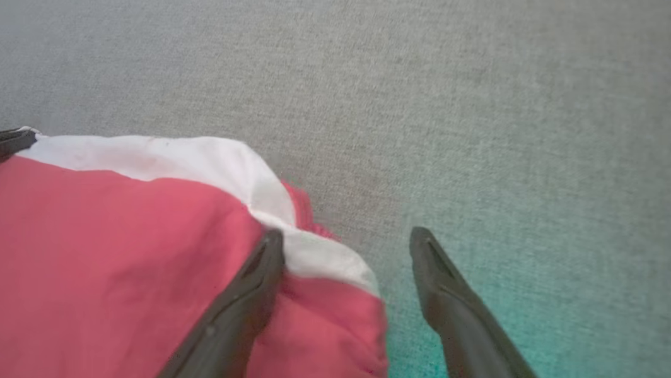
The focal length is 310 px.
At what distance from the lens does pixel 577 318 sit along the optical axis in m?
0.095

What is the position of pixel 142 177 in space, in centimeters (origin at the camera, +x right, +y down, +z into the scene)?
(-10.0, -0.6, 16.3)

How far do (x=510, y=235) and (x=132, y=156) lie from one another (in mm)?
184

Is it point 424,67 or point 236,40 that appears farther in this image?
point 236,40

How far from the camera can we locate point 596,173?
111 mm

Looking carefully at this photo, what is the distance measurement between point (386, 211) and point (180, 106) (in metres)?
0.131

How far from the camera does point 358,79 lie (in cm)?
15.5

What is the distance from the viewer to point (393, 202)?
12.5 centimetres

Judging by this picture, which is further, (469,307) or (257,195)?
(257,195)

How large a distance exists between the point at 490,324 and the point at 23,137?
28.2cm

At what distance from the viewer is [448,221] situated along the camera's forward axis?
4.59 inches

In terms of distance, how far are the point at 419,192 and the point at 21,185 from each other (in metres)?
0.236

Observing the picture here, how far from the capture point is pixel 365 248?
0.120 m

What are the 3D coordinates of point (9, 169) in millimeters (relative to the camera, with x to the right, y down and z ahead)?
(-212, -13, 199)

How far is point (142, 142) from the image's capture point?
0.169 meters

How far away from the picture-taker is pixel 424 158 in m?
0.129

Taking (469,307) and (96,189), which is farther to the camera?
(96,189)

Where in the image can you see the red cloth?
[95,264]
